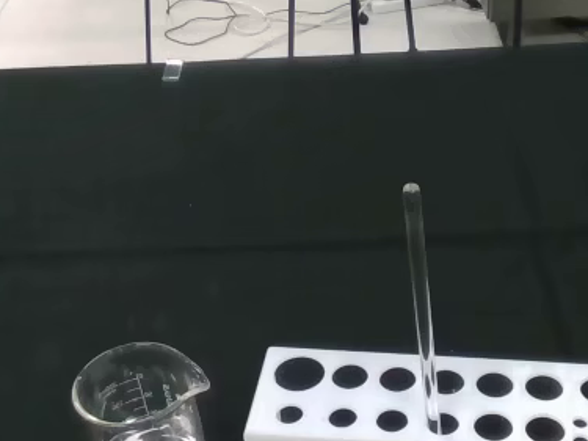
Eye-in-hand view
Depth of the spot at pixel <342, 38> from the viewer? Reply in plain English. -> Depth: 2573mm.
In this photo, does the spot at pixel <330, 355> lie less than 1000mm from the point the shot was taken from? -> yes
Which object has the greater depth, the spot at pixel <268, 438> or the spot at pixel <392, 328>? Reply in plain English. -> That would be the spot at pixel <392, 328>.
Checking: how far is the spot at pixel <32, 55> from my camera right now? Reply in plain English. -> Roughly 2610mm.
Which object, the spot at pixel <386, 3> or the spot at pixel <245, 342>, has more distance to the camera? Reply in plain English. -> The spot at pixel <386, 3> is the farther one.
Calculate the distance from the spot at pixel <330, 355> to the spot at pixel <32, 55>. Reply in plain English. -> Straight line: 2208mm.
